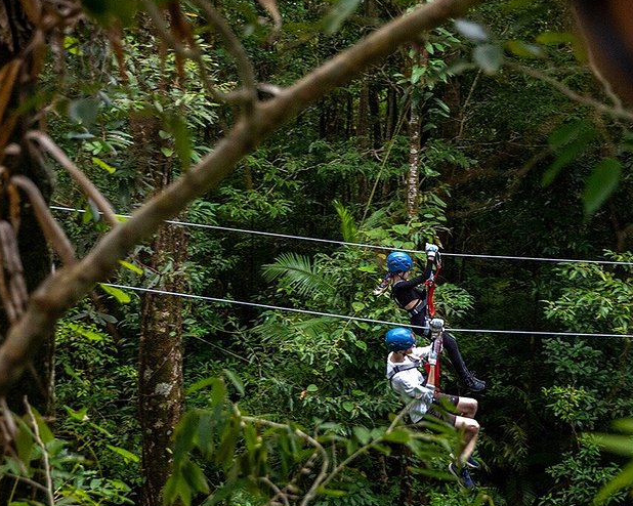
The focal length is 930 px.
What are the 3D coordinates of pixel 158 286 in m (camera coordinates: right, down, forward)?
(-1.11, 0.24, 6.65)

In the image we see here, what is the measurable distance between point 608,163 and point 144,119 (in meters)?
4.77

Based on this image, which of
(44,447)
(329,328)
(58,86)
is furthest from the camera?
(329,328)

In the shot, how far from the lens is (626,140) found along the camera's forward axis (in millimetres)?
1010

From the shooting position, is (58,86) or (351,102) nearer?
(58,86)

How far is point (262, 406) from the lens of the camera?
25.1ft

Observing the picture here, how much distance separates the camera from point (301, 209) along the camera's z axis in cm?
1036

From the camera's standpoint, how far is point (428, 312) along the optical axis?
708 centimetres

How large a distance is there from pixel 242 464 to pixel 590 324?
7.28 meters

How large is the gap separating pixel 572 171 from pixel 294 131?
3.15 meters

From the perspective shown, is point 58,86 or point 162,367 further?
point 162,367

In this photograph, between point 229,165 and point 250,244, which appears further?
point 250,244

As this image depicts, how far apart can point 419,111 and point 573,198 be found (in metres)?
2.95

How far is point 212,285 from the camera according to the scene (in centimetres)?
1026

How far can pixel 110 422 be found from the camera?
26.6 ft

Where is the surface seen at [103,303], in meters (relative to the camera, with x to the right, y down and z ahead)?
(-1.89, 0.46, 8.48)

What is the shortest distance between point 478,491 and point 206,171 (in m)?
7.54

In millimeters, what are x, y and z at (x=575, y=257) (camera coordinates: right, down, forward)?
(2771, 48, 9776)

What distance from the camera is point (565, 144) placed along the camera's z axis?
1.04 m

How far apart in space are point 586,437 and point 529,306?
9.45 m

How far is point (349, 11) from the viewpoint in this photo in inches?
35.1

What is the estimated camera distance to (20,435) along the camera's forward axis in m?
1.40

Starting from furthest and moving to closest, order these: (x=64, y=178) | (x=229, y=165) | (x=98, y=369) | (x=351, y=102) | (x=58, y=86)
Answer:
(x=351, y=102) → (x=98, y=369) → (x=64, y=178) → (x=58, y=86) → (x=229, y=165)
